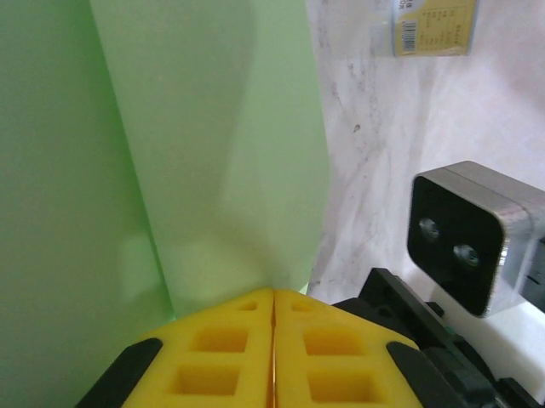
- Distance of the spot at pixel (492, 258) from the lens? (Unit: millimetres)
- about 105 mm
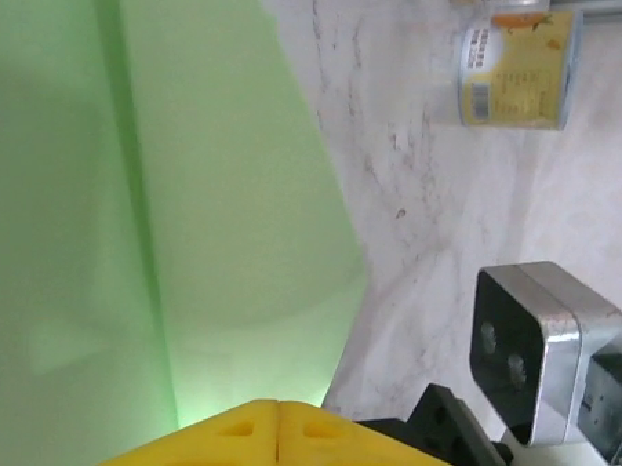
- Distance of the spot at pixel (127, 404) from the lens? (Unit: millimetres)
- about 125 mm
